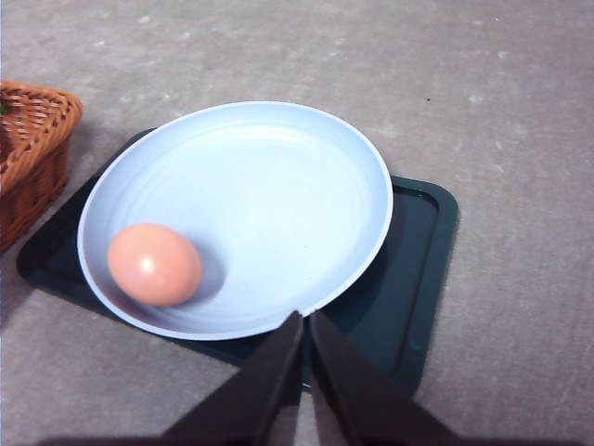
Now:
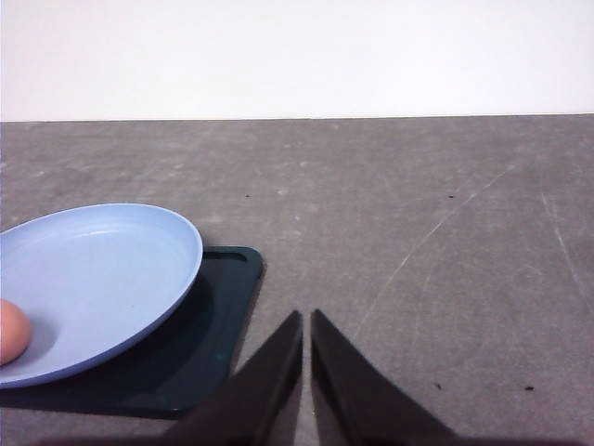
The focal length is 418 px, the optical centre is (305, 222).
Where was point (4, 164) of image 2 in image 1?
[147, 18]
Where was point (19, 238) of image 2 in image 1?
[179, 135]
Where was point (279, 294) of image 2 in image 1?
[480, 261]
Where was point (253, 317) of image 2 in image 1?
[448, 289]
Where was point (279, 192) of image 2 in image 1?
[471, 99]
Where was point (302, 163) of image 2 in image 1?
[500, 55]
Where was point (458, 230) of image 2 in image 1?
out of view
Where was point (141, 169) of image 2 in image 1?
[295, 42]
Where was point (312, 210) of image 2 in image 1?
[519, 135]
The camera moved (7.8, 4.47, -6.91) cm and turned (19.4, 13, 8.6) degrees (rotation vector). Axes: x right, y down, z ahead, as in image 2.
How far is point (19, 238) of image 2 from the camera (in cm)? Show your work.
In image 1: (179, 135)
Lens distortion: small
Without the rotation = (179, 135) rotated by (-19.4, -13, -8.6) degrees = (64, 306)
Parallax in y = 306 − 238 = 68 px
Pixels from centre = 306 − 222 = 84 px
Depth = (focal length × move down − pixels from centre × move ahead) / parallax = (418 × 4.47 − 84 × (-6.91)) / 68 = (1868.46 − (-580.44)) / 68 = 2448.9 / 68 = 36.0 cm
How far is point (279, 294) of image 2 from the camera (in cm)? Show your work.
In image 1: (480, 261)
Lens distortion: small
Without the rotation = (480, 261) rotated by (-19.4, -13, -8.6) degrees = (400, 385)
Parallax in x = 400 − 279 = 121 px
Pixels from centre = 400 − 305 = 95 px
Depth = (focal length × move right − pixels from centre × move ahead) / parallax = (418 × 7.8 − 95 × (-6.91)) / 121 = (3260.4 − (-656.45)) / 121 = 3916.85 / 121 = 32.4 cm
